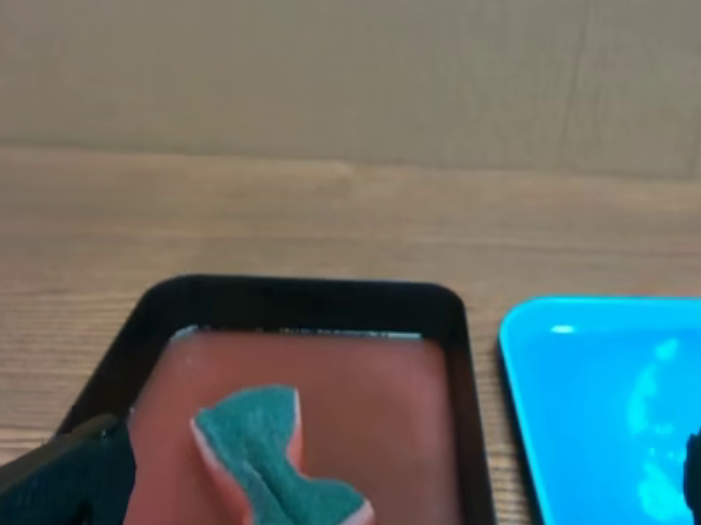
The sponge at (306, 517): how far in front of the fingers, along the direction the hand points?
Roughly 3.3 inches.
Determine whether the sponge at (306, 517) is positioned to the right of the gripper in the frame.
no
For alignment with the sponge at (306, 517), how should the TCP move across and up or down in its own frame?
Left by 1.6 inches; down by 4.9 inches.
